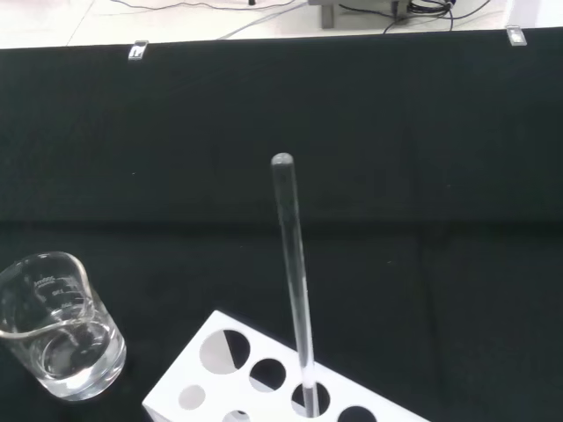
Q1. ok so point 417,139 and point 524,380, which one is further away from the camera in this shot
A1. Comparing how far point 417,139 and point 524,380 are from the camera, the farther is point 417,139.

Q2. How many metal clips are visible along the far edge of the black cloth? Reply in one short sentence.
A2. There are two metal clips along the far edge.

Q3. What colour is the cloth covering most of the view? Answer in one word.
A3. Black

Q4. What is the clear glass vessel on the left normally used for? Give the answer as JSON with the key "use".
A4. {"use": "holding, mixing and pouring liquids"}

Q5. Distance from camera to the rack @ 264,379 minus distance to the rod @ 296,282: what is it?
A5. The front-to-back separation from the rod @ 296,282 back to the rack @ 264,379 is 3.4 inches.

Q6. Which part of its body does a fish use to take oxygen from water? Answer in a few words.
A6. Its gills

